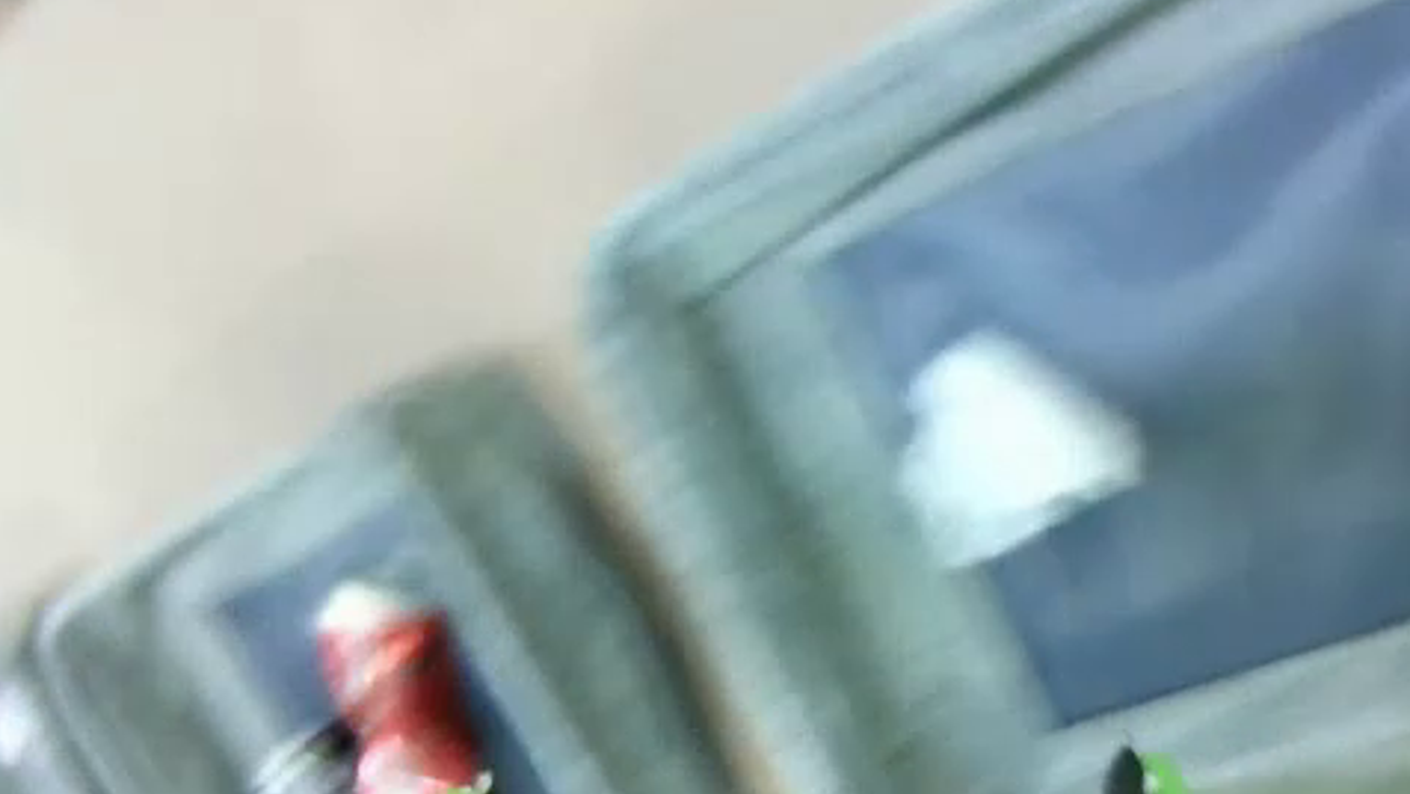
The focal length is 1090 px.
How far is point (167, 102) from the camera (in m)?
0.389
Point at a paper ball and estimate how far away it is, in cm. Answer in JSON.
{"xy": [1014, 439], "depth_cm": 28.5}
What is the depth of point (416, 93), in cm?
33.9
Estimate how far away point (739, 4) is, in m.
0.286
